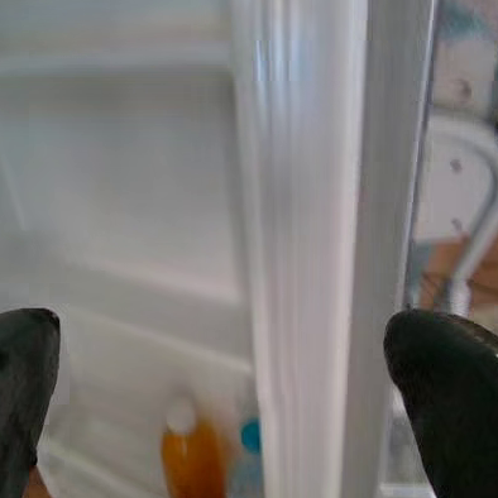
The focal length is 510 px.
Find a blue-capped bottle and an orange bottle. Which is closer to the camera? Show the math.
Blue-capped bottle: pixel (245, 480), depth ≈ 42.1 cm
Orange bottle: pixel (192, 449), depth ≈ 47.7 cm
Compare the depths: 42.1 < 47.7
Closer to the camera: blue-capped bottle
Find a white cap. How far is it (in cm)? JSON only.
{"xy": [181, 417], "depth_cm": 47.0}
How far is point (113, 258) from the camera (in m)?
0.408
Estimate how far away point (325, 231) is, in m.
0.232
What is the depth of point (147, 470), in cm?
54.4
